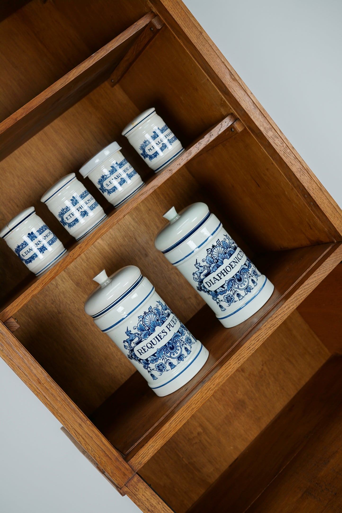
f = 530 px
the white ceramic apothecary jar at (146, 330) width, estimated: 10cm
true length of the jar lid at (112, 290): 11cm
the white ceramic apothecary jar at (146, 330)–the jar lid at (112, 290) distance: 8cm
est. length of the white ceramic apothecary jar at (146, 330): 22cm
